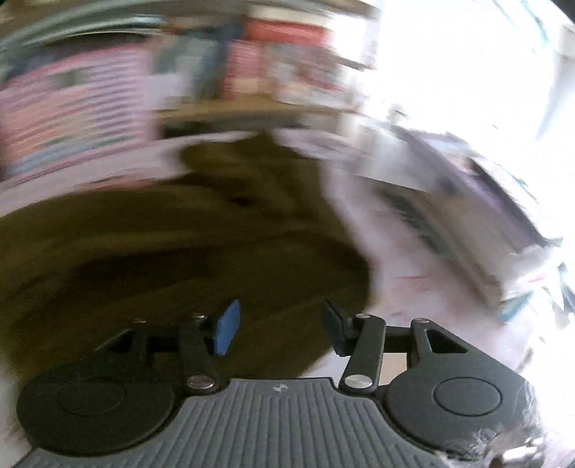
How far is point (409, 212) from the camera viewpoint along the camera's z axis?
1.198ft

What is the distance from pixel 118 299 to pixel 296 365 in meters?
0.153

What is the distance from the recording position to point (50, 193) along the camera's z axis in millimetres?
306

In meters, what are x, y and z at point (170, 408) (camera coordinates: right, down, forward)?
(-0.023, 0.036, 0.046)

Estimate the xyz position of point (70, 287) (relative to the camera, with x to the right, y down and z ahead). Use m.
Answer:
(-0.186, 0.042, 0.186)

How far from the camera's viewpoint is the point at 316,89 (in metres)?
0.564

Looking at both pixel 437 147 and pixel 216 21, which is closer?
pixel 437 147

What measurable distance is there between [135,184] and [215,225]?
19.2 centimetres

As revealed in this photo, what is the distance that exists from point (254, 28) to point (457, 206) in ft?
1.752

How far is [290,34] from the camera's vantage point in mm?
487

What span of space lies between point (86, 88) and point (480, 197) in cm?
62.3

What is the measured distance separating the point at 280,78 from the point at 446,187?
16.56 inches

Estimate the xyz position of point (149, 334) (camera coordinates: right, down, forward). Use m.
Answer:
(-0.042, 0.031, 0.077)

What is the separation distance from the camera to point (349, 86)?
0.585 meters

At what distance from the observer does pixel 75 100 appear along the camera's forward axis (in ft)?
1.097

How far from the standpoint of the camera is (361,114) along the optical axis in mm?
495

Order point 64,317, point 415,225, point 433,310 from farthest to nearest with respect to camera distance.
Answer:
1. point 415,225
2. point 433,310
3. point 64,317

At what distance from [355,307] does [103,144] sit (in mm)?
477

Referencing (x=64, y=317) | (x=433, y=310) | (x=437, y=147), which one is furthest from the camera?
(x=437, y=147)

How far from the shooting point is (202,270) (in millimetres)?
225

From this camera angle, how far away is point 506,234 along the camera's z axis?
200 mm

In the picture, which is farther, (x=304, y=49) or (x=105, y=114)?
(x=304, y=49)

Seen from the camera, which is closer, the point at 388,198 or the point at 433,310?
the point at 433,310
